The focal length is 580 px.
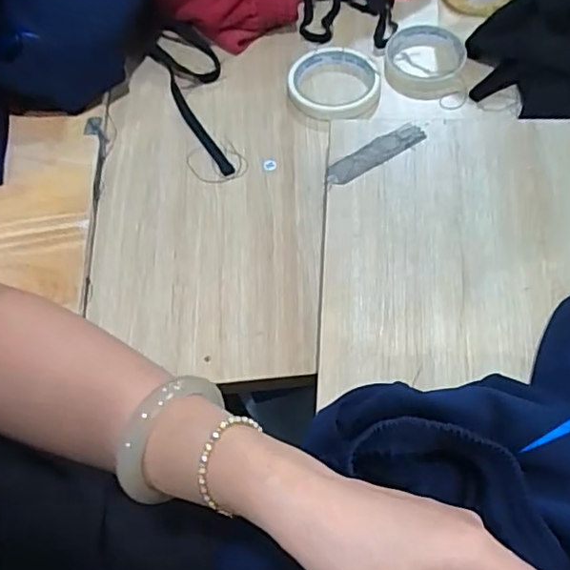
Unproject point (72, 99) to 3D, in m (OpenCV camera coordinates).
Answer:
(-0.200, -0.176, 0.634)

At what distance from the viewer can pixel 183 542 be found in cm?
38.9

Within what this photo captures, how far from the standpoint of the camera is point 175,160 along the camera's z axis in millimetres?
608

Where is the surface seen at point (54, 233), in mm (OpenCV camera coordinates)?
(-199, -42, 565)

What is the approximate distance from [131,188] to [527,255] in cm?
37.5

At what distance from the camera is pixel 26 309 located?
35.0cm

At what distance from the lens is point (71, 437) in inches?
12.37

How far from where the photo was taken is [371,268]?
464mm

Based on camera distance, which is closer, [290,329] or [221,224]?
[290,329]

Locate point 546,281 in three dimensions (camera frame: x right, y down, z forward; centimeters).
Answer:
(20.5, -0.3, 43.2)

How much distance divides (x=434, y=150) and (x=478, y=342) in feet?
0.647

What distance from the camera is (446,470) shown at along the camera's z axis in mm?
317

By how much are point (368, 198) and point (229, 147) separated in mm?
176

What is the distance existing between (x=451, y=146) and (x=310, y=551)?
1.310 ft

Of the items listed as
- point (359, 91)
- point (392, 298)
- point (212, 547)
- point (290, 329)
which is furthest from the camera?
point (359, 91)

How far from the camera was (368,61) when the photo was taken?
64.8cm

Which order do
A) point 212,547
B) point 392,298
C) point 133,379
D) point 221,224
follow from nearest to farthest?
point 133,379
point 212,547
point 392,298
point 221,224

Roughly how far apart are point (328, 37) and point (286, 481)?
0.566 meters

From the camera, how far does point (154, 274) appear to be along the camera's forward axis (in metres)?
0.543

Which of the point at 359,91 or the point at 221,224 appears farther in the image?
the point at 359,91

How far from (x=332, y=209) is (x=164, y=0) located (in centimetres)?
32.1

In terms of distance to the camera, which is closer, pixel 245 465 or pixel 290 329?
pixel 245 465

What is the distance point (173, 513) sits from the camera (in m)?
0.401
